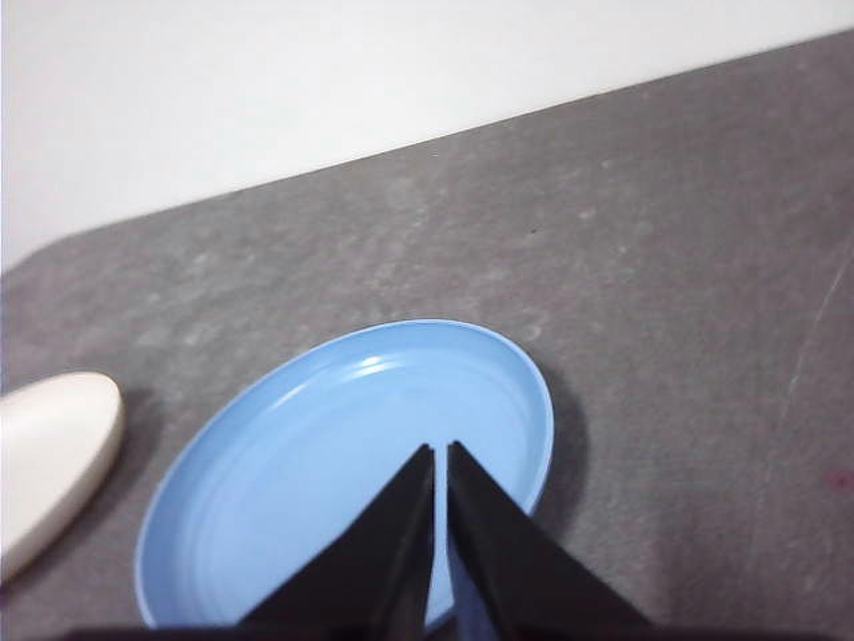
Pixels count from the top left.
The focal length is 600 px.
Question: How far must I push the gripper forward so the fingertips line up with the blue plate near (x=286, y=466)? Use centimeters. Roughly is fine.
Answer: 16 cm along the approach axis.

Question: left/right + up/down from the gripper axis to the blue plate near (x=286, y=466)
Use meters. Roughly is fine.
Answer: You'd move 0.08 m to the left and 0.12 m down.

